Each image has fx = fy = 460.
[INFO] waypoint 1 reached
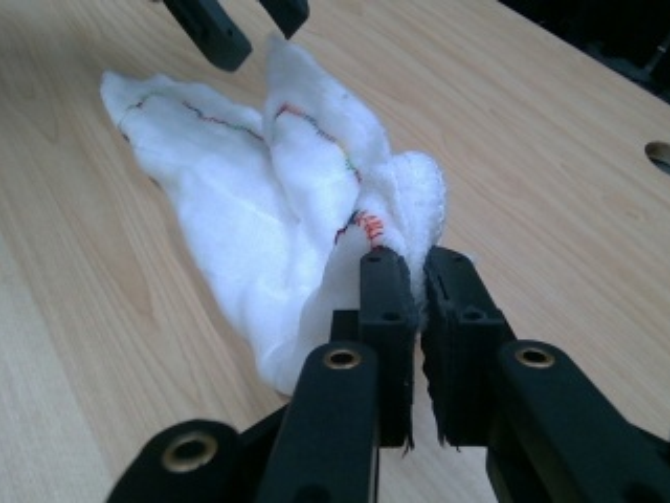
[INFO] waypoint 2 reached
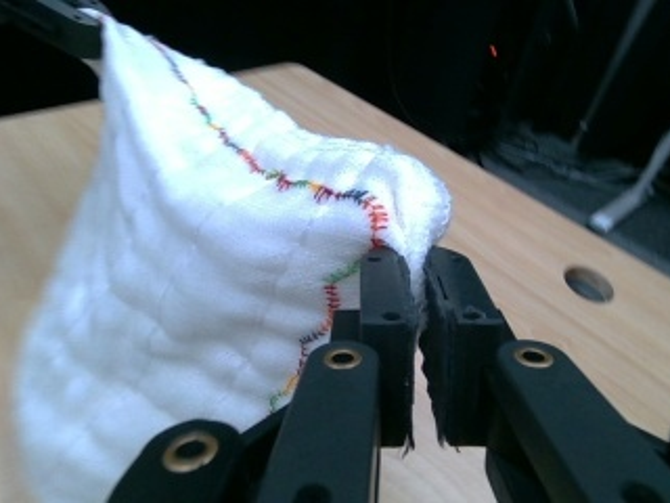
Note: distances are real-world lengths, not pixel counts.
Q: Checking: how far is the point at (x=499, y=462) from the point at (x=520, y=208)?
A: Roughly 47.7cm
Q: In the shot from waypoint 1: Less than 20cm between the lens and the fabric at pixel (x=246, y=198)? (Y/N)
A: N
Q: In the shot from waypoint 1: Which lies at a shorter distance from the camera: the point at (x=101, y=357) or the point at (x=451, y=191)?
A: The point at (x=101, y=357)
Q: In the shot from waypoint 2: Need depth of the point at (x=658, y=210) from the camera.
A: Roughly 183.3cm
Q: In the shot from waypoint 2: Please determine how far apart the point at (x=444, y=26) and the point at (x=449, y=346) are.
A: Roughly 146.9cm
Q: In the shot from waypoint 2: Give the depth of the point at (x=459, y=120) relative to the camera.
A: Roughly 153.7cm
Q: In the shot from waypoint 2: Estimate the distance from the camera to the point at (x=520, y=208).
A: Roughly 50.3cm
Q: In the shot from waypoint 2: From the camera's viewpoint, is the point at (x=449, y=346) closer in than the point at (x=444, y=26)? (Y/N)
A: Y
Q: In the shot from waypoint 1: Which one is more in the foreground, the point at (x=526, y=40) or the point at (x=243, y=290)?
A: The point at (x=243, y=290)
